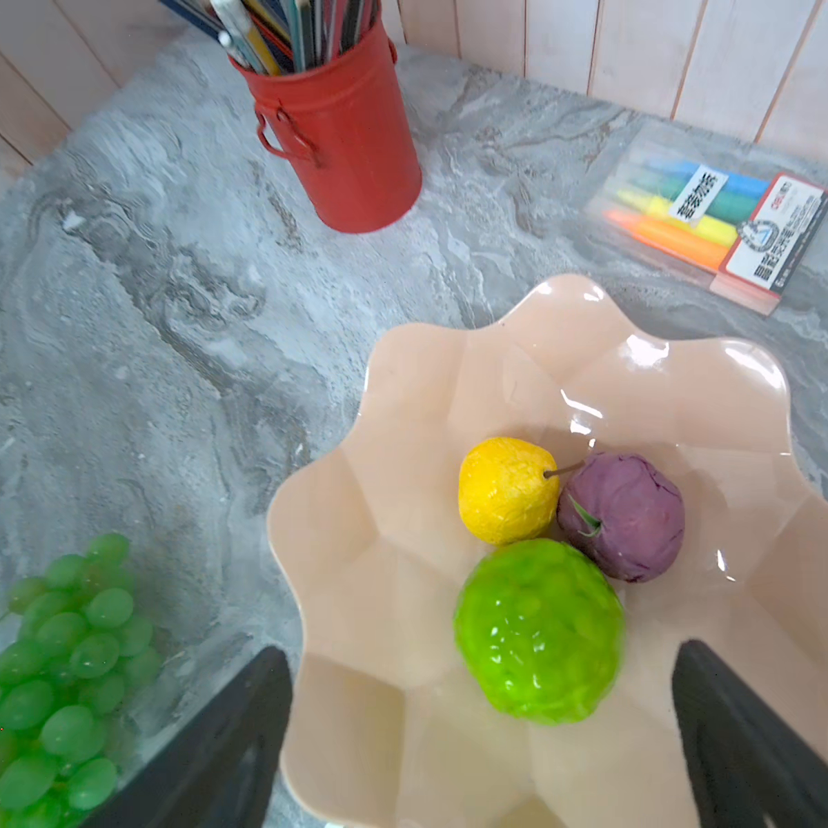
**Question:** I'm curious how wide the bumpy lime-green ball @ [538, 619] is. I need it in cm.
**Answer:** ~6.7 cm

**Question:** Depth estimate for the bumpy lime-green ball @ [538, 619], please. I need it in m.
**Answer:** ~0.175 m

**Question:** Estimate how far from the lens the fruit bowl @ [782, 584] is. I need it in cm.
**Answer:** ~20.0 cm

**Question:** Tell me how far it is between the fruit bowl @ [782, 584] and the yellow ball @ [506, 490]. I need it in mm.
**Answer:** ~124 mm

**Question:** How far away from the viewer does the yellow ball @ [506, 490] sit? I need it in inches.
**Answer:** ~8.4 in

